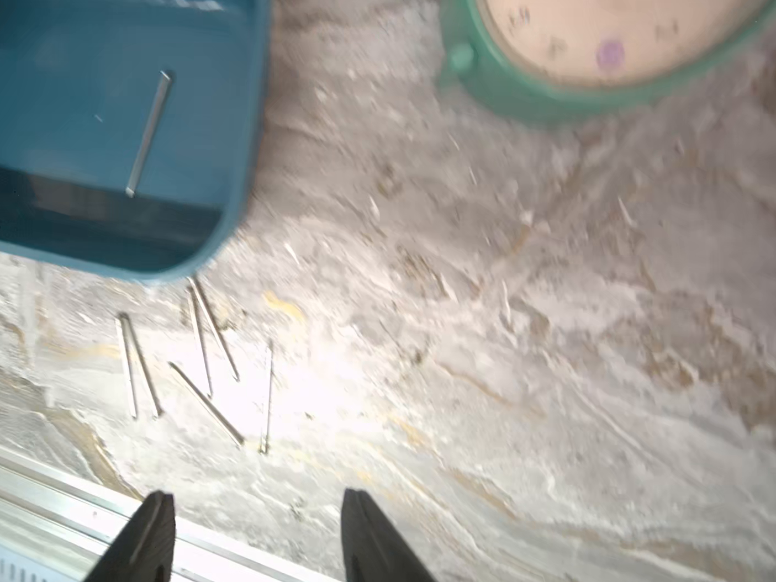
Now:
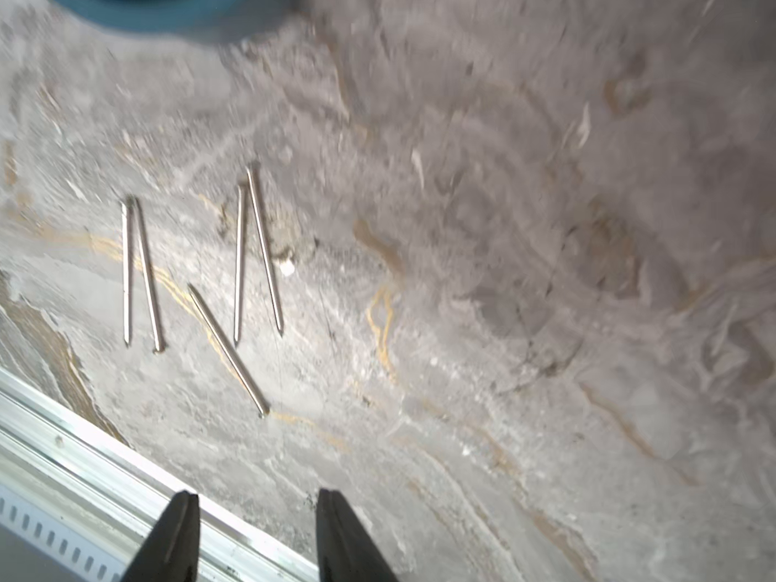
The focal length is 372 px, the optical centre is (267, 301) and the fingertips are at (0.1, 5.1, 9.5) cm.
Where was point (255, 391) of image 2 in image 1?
[230, 430]
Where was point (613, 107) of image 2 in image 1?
[385, 194]
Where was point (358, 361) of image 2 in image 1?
[294, 387]
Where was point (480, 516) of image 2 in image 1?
[417, 486]
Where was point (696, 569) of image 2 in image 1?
[581, 485]
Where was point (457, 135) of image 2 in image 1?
[307, 229]
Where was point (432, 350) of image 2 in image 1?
[339, 366]
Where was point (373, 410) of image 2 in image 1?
[315, 422]
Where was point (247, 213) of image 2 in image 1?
[195, 305]
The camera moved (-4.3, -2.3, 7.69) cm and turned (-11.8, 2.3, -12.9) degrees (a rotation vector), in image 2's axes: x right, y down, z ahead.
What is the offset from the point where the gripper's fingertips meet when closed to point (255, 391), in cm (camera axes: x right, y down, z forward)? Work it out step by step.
Same point in image 1: (230, 430)
Lens distortion: small
Corrected for the turn = (230, 430) rotated by (11.8, -2.3, 12.9) degrees = (198, 337)
Shift in x = 198 - 255 = -57 px
Pixels from centre = 198 - 267 = -69 px
Depth = (focal length · move right - pixels from centre · move ahead) / shift = (372 · (-4.3) - (-69) · 7.69) / (-57) = (-1599.6 - (-530.61)) / (-57) = -1068.99 / (-57) = 18.8 cm
Right of the camera ≈ -0.6 cm
Down from the camera ≈ 4.2 cm
From the fingertips = (right, down, depth) - fingertips = (-0.6, 4.2, 18.8) - (0.1, 5.1, 9.5) = (-0.7, -0.9, 9.3) cm
Between the fingers? no
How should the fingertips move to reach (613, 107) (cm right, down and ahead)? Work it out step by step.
Same point in image 1: (385, 194)
Lens distortion: small
Corrected for the turn = (385, 194) rotated by (11.8, -2.3, 12.9) degrees = (408, 138)
Shift in x = 408 - 613 = -205 px
Pixels from centre = 408 - 267 = 141 px
Depth = (focal length · move right - pixels from centre · move ahead) / shift = (372 · (-4.3) - 141 · 7.69) / (-205) = (-1599.6 - 1084.29) / (-205) = -2683.89 / (-205) = 13.1 cm
Right of the camera ≈ 12.3 cm
Down from the camera ≈ -6.4 cm
From the fingertips = (right, down, depth) - fingertips = (12.3, -6.4, 13.1) - (0.1, 5.1, 9.5) = (12.2, -11.5, 3.6) cm
Between the fingers? no
